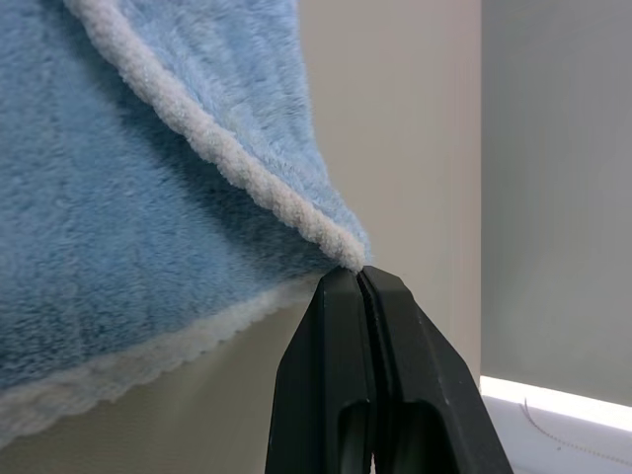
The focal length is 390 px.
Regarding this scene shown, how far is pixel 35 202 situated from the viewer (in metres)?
0.061

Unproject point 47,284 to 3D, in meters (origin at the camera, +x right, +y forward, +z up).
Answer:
(-0.042, 0.062, -0.008)

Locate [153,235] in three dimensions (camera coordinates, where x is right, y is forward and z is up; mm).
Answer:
(-30, 74, 0)

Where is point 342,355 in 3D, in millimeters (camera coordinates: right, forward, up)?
(5, 63, -19)

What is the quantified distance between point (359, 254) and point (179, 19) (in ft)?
0.212

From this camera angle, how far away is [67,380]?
0.212 feet

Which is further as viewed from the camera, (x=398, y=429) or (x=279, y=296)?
(x=279, y=296)

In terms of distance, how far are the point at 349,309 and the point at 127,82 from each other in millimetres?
58

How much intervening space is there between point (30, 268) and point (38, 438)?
0.101 ft

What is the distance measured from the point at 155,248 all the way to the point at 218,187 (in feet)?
0.059

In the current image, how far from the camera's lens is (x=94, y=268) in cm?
6.7

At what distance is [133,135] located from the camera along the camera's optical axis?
7.1 cm

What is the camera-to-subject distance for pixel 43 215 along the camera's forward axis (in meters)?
0.062

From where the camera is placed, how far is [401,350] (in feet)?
0.211

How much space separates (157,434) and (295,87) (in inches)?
3.54

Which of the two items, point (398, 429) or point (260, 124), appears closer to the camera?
point (398, 429)

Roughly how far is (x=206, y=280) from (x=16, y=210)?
35 millimetres

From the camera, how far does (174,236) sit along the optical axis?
77 mm

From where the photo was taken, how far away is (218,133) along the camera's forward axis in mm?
77

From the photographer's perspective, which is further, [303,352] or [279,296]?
[279,296]

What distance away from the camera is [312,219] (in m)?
0.088
